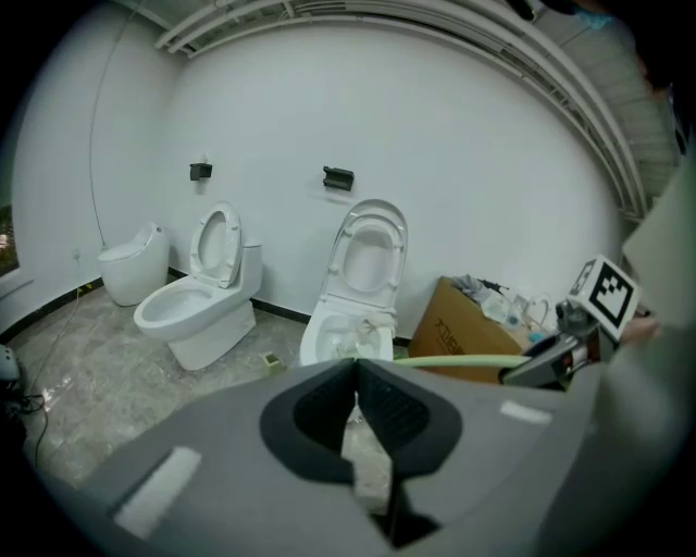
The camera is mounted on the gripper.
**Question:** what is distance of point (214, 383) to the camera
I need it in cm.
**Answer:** 60.5 cm

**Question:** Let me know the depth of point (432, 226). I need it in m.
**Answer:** 0.952 m

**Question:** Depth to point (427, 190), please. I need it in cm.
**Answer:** 88.6 cm

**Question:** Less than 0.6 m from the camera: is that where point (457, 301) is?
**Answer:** no

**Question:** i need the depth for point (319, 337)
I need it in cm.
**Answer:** 64.0 cm

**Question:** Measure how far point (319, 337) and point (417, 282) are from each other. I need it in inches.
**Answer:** 29.6 in

